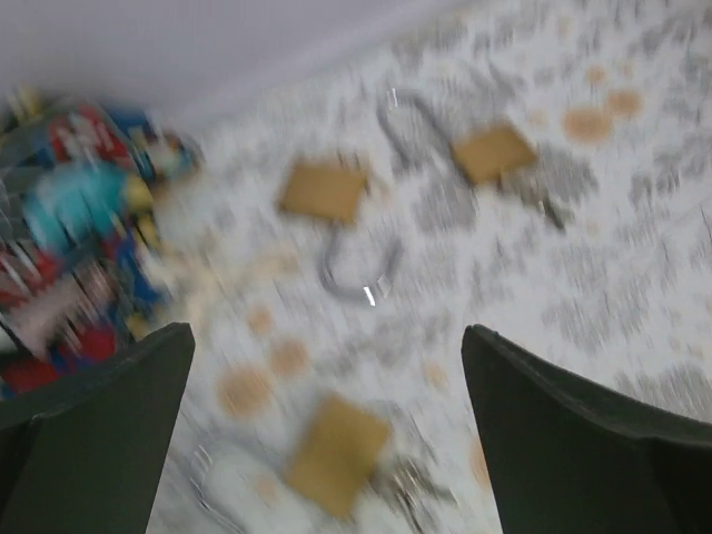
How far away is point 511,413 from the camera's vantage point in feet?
0.362

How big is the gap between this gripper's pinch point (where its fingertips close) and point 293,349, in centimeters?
21.2

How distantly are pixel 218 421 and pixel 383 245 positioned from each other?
181 mm

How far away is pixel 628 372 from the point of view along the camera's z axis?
0.330 metres

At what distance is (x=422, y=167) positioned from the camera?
0.412 meters

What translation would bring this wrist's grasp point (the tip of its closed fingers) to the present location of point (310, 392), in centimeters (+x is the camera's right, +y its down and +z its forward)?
(-2.3, 6.9, 19.1)

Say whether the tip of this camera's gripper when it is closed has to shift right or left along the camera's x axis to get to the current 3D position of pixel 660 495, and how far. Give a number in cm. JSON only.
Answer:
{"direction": "right", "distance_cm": 4.8}

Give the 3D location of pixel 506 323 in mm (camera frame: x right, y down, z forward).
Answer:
(108, 41, 350)

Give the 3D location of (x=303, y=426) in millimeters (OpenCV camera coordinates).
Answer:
(-37, 111, 330)

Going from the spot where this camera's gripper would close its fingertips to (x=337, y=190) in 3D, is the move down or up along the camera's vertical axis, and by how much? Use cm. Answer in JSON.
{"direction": "up", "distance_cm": 8.3}

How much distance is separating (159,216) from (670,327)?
406 millimetres

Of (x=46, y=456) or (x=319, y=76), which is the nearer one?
(x=46, y=456)

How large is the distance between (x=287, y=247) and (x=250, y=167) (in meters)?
0.091

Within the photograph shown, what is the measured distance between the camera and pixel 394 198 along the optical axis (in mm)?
400

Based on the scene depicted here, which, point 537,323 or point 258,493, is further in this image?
point 537,323

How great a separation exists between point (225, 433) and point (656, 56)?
19.21 inches

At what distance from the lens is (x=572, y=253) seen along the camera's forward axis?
1.211ft

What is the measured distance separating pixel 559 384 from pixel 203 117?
43.7cm

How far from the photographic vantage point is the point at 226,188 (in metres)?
0.418

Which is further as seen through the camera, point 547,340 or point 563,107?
point 563,107

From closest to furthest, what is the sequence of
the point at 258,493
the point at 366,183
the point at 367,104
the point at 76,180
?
the point at 258,493 → the point at 76,180 → the point at 366,183 → the point at 367,104

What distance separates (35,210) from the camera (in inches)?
12.85

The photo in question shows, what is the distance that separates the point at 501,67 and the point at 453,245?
192 mm

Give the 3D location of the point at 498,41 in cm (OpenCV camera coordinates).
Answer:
(13.6, -21.6, 46.4)

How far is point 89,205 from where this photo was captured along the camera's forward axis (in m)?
0.340

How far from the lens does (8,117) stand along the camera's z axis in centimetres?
33.2

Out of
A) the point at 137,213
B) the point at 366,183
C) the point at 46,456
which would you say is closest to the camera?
the point at 46,456
